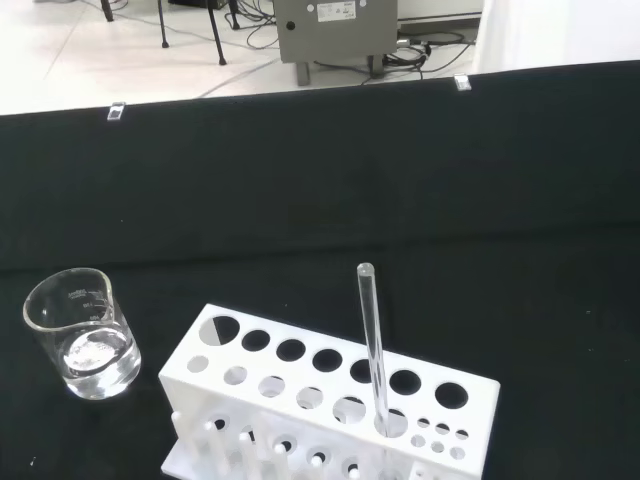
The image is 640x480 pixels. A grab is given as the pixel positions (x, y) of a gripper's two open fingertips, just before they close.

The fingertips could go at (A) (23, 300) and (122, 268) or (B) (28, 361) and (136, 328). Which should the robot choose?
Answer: B

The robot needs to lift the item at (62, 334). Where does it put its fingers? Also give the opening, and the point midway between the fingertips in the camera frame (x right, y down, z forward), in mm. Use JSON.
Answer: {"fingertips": [[23, 347], [130, 295]], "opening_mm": 89, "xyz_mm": [-199, 65, 503]}

